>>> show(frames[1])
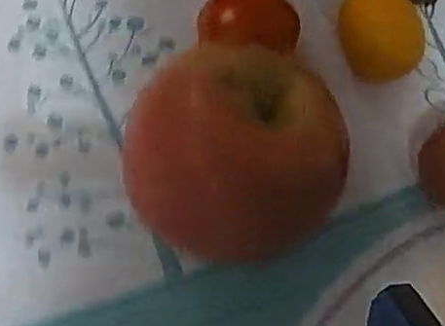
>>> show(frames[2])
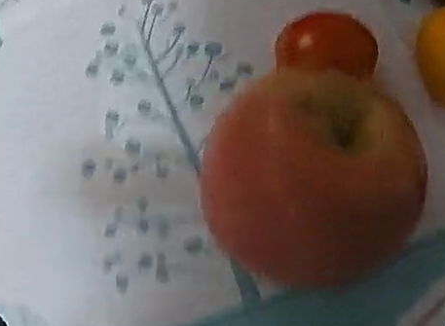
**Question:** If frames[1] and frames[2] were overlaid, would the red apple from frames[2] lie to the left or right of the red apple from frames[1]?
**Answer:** Right

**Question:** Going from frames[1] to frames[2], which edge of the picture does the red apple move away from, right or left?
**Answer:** Left

